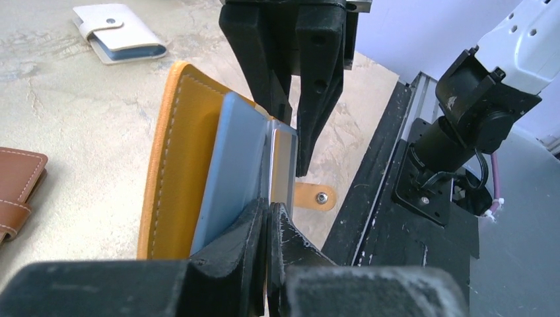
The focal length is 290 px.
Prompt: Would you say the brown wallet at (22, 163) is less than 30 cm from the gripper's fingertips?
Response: yep

